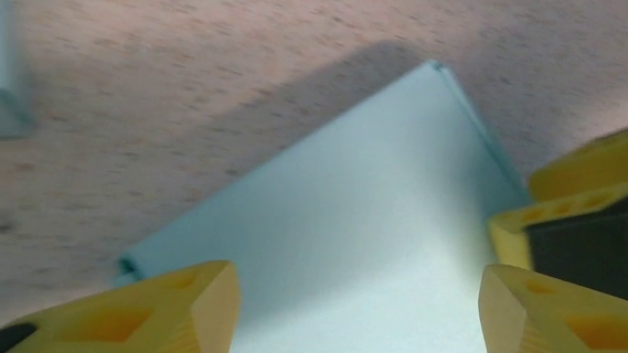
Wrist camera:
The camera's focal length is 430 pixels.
1. How far in the gripper's pointing direction does the box seen at x=364, y=216 lie beyond the fingertips?
62 mm
2. hand lined up w/ the box seen at x=364, y=216 to within 43 mm?
yep
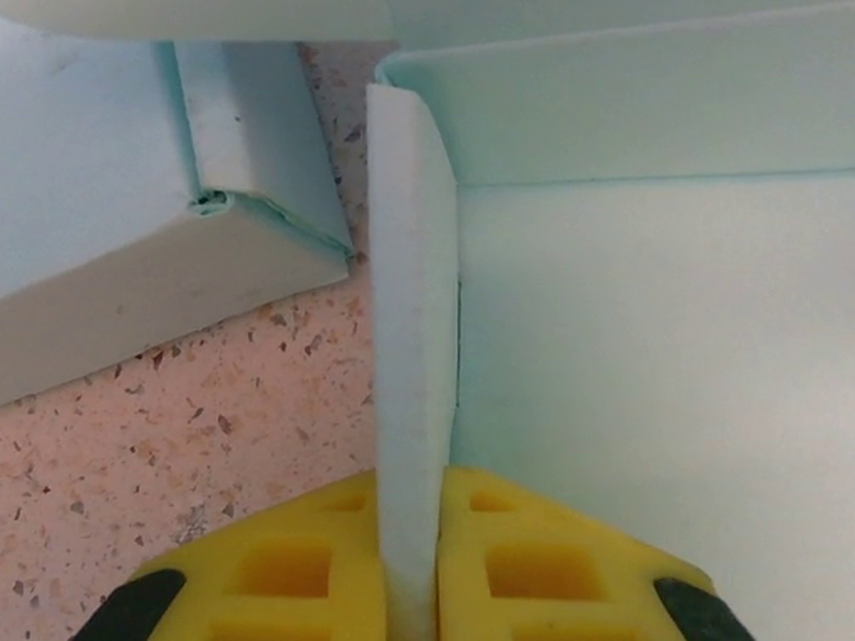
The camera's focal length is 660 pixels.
3. How far in the gripper's pointing direction does the paper box seen at x=678, y=366 lie beyond the fingertips?
13 mm
4. hand lined up w/ the paper box seen at x=678, y=366 to within 20 mm?
nope
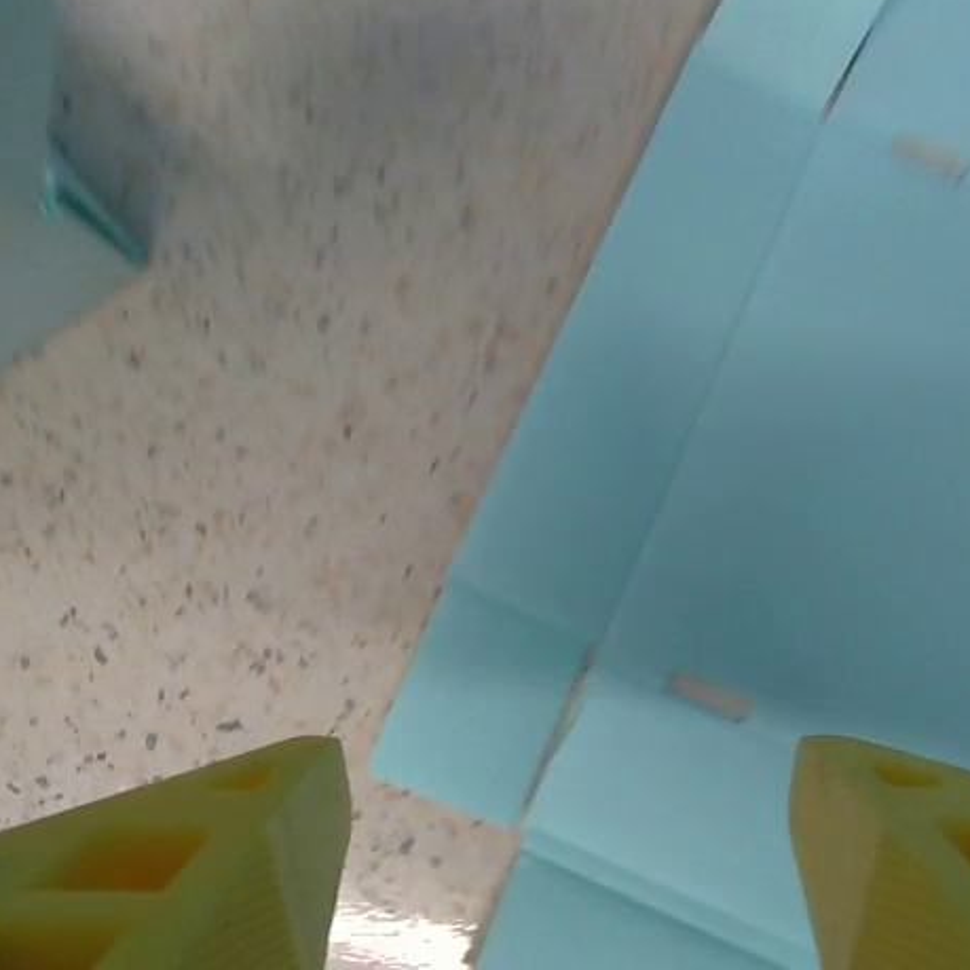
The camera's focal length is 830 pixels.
5. How far in the gripper's pointing direction does the flat sheet seen at x=892, y=421 lie beyond the fingertips?
116 mm
